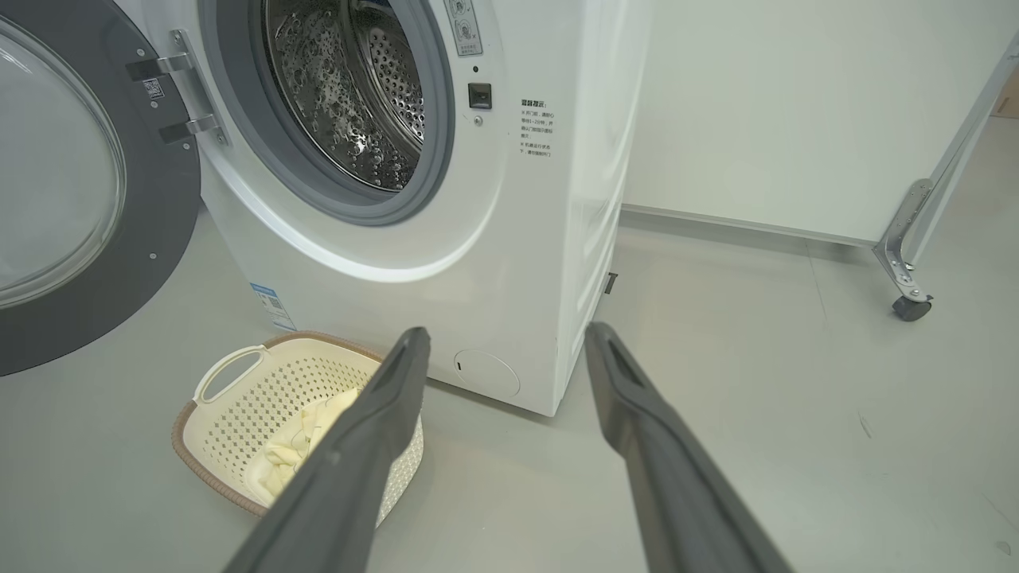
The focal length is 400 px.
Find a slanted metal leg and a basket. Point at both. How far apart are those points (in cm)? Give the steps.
Slanted metal leg: pixel (889, 245), depth ≈ 84.8 cm
Basket: pixel (313, 364), depth ≈ 61.5 cm
Gap in the image plane ≈ 116.5 cm
Depth gap = 84.8 − 61.5 = 23.3 cm
Straight-line distance = √(gap in the image plane² + depth gap²) = √(116.5² + 23.3²) = 118.8 cm
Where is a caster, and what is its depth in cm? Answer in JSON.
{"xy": [911, 309], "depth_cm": 75.0}
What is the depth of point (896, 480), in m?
0.52
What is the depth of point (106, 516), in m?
0.52
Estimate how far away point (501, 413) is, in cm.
63.0
